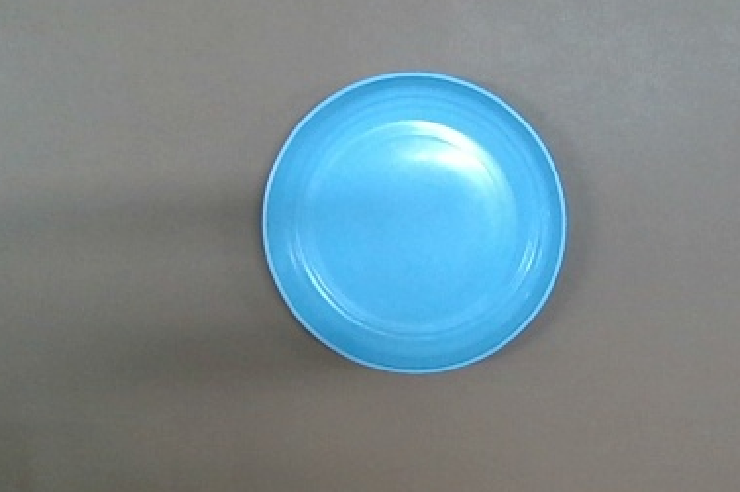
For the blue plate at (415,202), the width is 19.6 cm.
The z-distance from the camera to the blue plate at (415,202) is 51.0 cm.
